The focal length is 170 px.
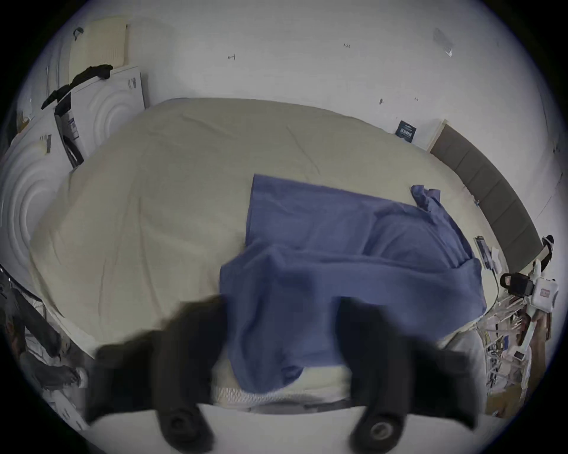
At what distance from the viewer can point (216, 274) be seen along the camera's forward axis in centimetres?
19.5

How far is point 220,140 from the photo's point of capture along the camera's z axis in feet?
1.246

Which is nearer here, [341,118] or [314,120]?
[314,120]

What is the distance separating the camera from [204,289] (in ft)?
0.593

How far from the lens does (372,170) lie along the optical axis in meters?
0.418

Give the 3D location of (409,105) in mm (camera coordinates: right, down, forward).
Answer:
(895, -874, 758)

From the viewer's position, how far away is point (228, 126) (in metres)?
0.445

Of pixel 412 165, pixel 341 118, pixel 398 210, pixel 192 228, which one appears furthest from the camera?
pixel 341 118

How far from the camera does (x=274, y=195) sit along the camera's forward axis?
0.285m

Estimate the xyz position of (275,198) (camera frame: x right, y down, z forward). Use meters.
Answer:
(-0.015, -0.050, 0.282)

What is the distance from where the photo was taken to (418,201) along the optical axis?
37.5 centimetres

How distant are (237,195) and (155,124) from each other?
22.41 inches

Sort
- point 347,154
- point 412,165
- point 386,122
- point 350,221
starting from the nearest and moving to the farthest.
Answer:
point 350,221
point 347,154
point 412,165
point 386,122

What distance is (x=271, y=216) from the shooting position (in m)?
0.259

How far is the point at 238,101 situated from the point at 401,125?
113.1 cm

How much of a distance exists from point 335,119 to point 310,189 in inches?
25.43

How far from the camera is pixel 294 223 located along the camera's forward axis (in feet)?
0.844

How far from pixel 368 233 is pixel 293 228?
0.429ft

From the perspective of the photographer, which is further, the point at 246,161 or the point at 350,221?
the point at 246,161

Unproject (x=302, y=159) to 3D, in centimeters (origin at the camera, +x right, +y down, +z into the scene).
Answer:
(4.4, -16.1, 37.4)

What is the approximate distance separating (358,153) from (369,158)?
0.039m

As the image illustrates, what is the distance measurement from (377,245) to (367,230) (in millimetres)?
32

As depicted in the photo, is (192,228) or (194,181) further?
(194,181)
